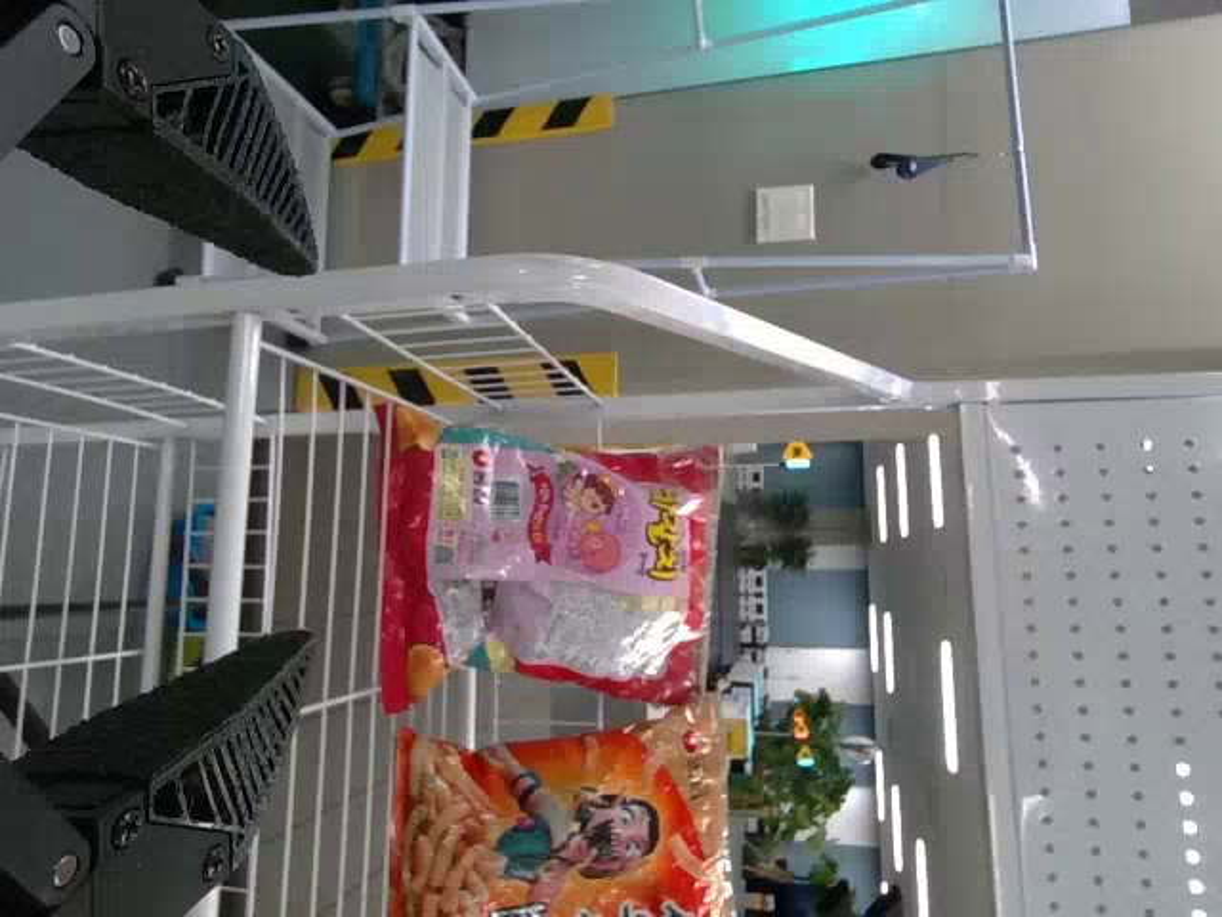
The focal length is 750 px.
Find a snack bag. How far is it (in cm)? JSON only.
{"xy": [604, 822], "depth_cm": 44.0}
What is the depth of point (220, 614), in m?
0.303
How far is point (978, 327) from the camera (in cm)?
144.5
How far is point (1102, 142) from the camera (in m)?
1.441
